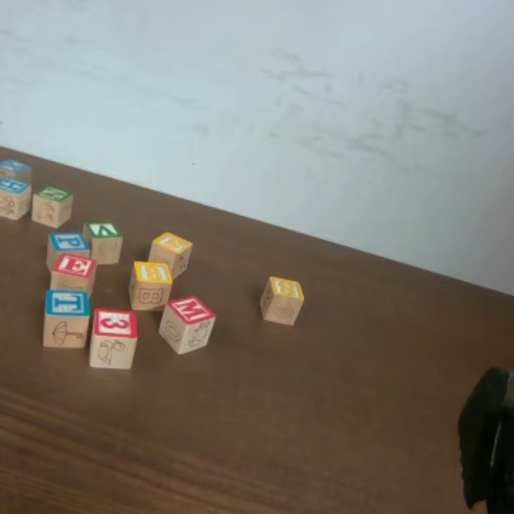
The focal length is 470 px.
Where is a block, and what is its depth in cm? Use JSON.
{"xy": [113, 336], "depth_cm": 32.2}
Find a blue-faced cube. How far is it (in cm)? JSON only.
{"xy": [9, 194], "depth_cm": 46.7}
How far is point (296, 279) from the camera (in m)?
0.517
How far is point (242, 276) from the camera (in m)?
0.491
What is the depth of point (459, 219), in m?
0.589
